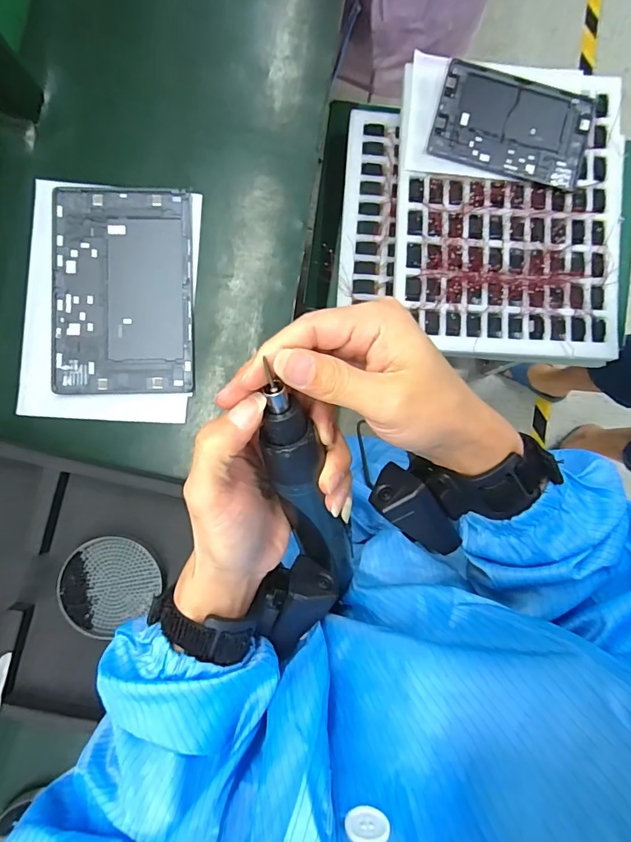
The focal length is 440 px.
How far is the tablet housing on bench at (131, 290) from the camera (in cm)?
54.6
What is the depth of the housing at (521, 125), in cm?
74.3
